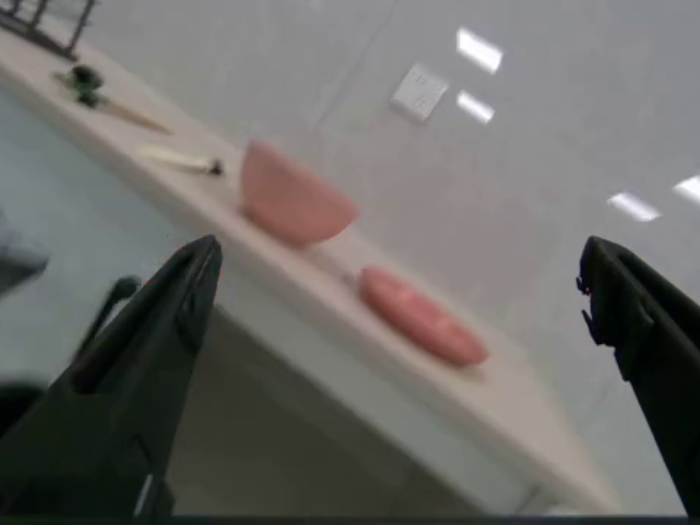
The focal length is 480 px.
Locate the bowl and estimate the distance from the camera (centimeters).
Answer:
[290, 197], 47.1 centimeters

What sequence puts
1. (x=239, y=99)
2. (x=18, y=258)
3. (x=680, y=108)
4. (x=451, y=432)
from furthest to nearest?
(x=239, y=99) → (x=680, y=108) → (x=451, y=432) → (x=18, y=258)

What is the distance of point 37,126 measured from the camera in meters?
0.48

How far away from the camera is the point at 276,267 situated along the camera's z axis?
0.40 meters

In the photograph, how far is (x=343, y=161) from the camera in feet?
3.31

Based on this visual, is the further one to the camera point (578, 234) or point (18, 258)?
point (578, 234)

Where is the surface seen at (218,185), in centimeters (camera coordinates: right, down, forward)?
(-15.2, -8.7, 55.0)

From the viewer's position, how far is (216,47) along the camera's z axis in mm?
1077

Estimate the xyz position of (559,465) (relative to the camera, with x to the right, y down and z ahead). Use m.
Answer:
(0.160, 0.156, 0.353)

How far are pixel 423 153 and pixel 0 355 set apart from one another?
749 millimetres

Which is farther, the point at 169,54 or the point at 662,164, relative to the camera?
the point at 169,54

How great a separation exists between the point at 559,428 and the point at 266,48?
94.3cm

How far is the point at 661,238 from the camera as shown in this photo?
835 millimetres

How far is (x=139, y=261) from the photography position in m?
0.45

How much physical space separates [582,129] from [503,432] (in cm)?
70.5

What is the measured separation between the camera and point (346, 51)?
0.99m

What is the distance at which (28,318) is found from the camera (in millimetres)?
496

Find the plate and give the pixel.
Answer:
(422, 314)

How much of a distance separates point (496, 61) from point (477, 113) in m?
0.10
